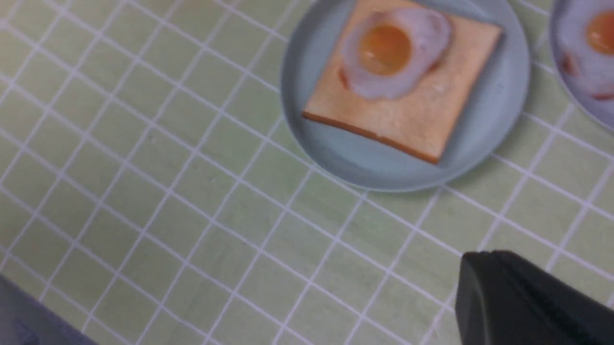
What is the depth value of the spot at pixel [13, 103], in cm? Estimated at 40.2 cm.
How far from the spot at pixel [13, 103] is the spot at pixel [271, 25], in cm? It comes to 25.1 cm.
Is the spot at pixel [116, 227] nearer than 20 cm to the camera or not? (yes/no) No.
